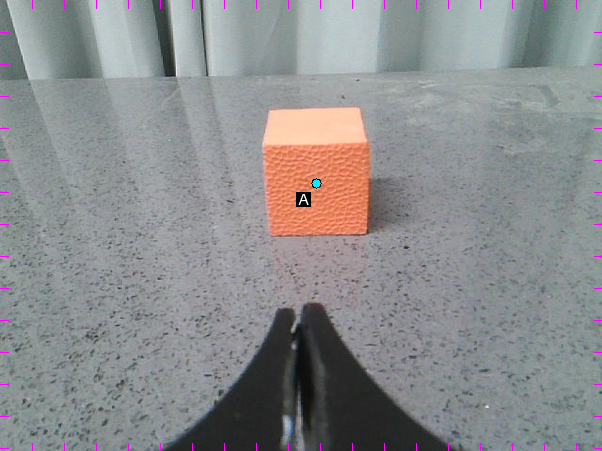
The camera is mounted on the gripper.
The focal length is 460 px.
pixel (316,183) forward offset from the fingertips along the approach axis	154 millimeters
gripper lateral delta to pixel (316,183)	Right by 6 millimeters
